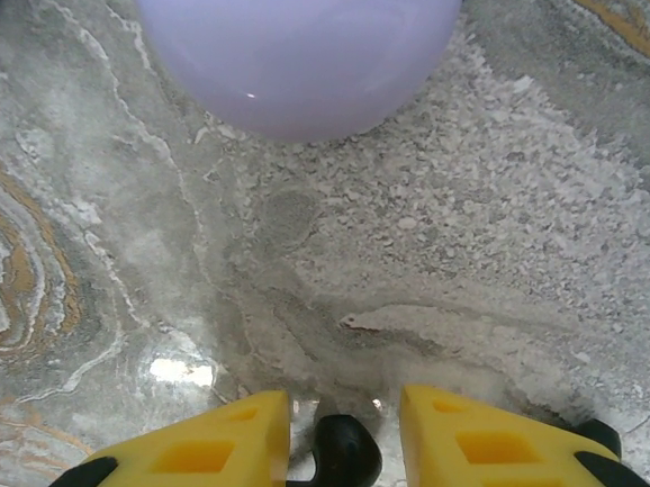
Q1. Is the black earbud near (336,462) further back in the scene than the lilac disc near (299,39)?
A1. Yes

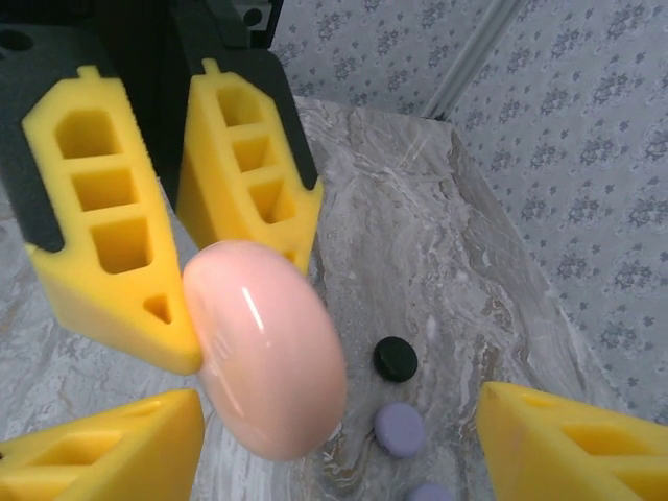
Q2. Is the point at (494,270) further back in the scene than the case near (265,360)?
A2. Yes

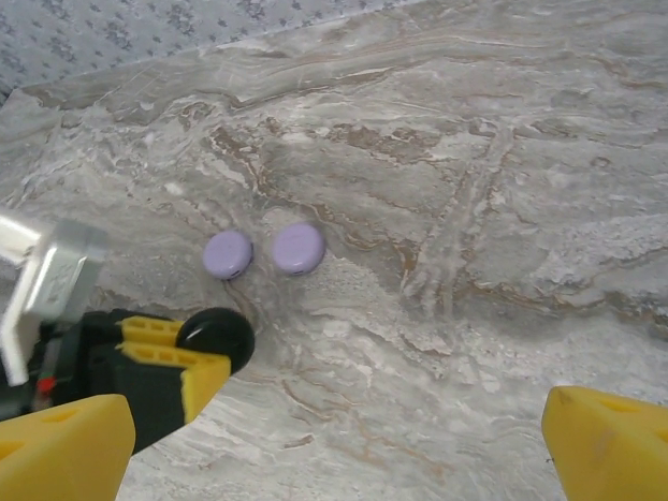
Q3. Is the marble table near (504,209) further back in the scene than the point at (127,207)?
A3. No

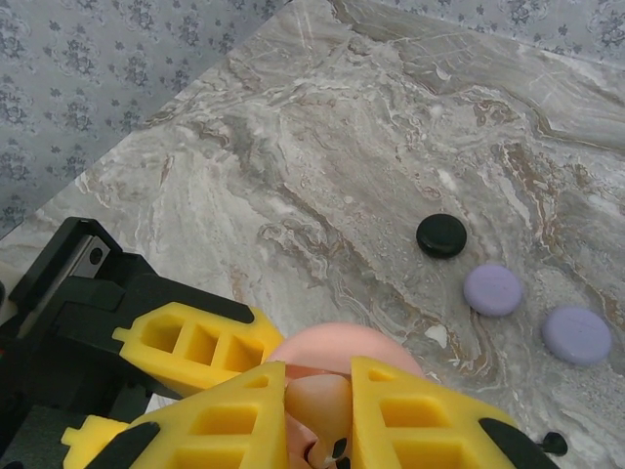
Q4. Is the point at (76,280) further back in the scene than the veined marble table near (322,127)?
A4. No

